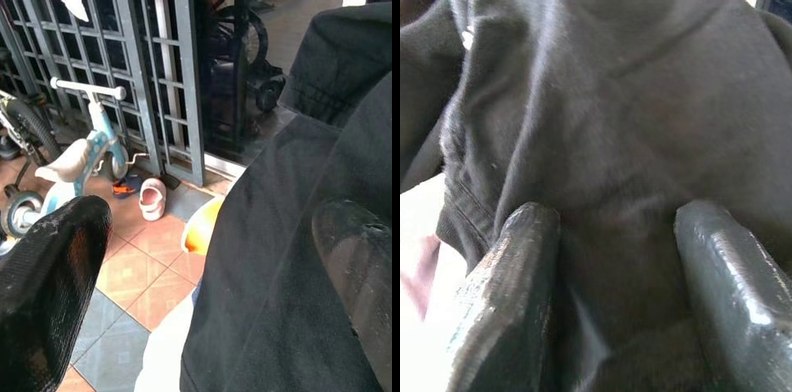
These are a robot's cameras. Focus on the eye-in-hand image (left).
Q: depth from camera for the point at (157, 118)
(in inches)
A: 46.0
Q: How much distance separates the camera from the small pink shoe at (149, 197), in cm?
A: 119.1
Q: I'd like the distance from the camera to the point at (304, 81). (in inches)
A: 6.7
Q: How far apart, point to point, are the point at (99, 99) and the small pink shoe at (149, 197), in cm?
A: 37.4
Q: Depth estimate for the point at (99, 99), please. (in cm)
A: 111.9
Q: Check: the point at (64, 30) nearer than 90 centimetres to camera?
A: no
